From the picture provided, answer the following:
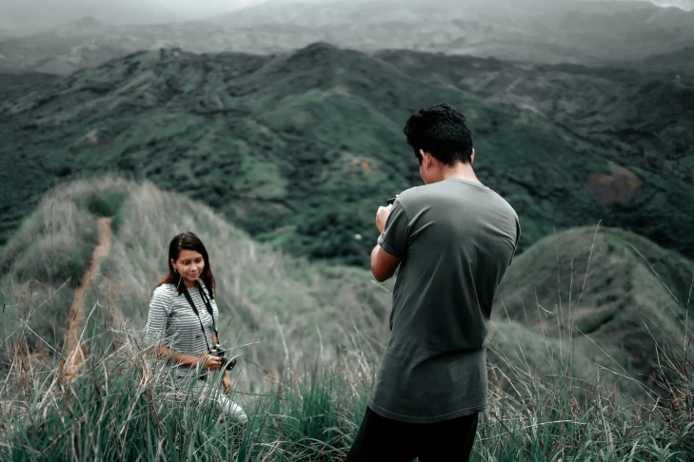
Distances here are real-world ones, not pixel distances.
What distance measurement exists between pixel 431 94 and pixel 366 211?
3.51 m

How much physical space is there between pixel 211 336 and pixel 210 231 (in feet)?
15.4

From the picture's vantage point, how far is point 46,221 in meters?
4.73

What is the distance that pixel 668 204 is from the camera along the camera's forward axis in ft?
26.2

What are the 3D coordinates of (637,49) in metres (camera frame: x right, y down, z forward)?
(5.42, -3.39, 9.97)

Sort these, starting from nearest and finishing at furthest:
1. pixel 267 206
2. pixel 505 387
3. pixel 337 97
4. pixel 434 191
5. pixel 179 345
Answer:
pixel 434 191 → pixel 179 345 → pixel 505 387 → pixel 267 206 → pixel 337 97

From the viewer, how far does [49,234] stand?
470 cm

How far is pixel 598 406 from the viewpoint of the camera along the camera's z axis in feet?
8.08

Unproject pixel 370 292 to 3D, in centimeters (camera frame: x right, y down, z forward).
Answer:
(30, 78, 674)

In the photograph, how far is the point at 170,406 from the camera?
187cm

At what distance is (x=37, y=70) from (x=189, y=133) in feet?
7.22

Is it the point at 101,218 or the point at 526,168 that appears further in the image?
the point at 526,168

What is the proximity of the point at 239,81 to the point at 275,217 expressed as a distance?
304cm

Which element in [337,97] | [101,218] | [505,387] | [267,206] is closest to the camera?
[505,387]

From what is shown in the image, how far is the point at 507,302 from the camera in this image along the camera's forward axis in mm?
6348

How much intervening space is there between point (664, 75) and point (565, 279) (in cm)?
581

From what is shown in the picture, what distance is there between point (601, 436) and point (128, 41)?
8.59 m

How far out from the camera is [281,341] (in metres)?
5.30

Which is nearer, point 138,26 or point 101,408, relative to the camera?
point 101,408

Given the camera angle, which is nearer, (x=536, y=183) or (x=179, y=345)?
(x=179, y=345)

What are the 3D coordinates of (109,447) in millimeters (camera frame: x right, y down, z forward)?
(-699, 639, 1571)

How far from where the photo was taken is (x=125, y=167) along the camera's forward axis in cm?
746

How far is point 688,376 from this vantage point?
7.43 feet
